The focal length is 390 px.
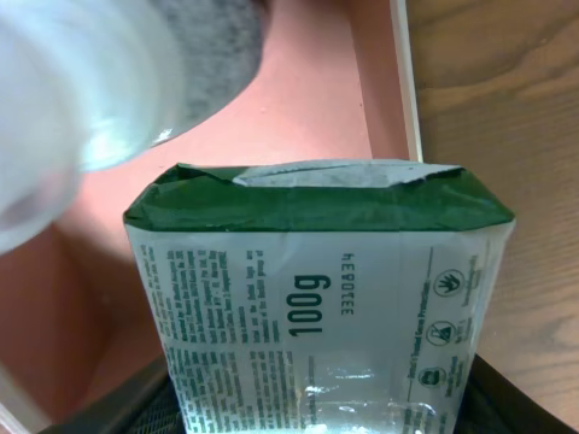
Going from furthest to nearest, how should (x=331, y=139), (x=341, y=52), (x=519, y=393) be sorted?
(x=331, y=139) > (x=341, y=52) > (x=519, y=393)

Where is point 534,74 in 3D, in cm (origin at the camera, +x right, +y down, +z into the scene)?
(13.4, -7.8, 20.3)

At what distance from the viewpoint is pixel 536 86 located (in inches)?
8.09

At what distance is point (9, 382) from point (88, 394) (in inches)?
2.04

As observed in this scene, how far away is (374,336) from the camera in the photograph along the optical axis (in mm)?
60

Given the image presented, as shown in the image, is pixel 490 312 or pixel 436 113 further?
pixel 490 312

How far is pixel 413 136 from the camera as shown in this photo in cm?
12.6

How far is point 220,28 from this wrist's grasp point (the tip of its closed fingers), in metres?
0.090

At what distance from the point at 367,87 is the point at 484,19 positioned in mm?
70

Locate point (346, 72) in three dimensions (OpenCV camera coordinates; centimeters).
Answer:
(3.0, -7.4, 19.9)

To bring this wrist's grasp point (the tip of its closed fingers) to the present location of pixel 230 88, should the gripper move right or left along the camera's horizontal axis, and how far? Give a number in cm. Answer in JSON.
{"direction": "left", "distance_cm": 2.3}

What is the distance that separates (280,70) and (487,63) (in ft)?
0.362

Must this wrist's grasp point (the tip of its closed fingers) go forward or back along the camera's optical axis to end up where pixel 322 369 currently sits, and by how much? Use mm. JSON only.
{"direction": "back", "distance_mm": 30}

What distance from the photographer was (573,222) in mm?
248

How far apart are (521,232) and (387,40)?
0.189 m

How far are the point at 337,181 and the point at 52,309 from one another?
207mm

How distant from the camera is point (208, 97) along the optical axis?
111mm

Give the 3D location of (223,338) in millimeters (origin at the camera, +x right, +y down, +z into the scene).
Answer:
(-10, 19, 62)

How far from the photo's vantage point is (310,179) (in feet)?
0.208

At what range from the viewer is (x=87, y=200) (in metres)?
0.228

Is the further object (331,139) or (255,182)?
(331,139)

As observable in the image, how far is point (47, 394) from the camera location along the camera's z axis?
194mm

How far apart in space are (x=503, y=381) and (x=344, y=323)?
3.1 centimetres

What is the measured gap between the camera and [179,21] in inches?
4.06

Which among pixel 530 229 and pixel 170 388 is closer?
pixel 170 388

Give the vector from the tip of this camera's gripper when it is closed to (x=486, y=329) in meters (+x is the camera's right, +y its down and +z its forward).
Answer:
(0.146, 0.053, 0.196)

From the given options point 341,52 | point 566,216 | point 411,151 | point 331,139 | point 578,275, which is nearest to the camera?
point 411,151
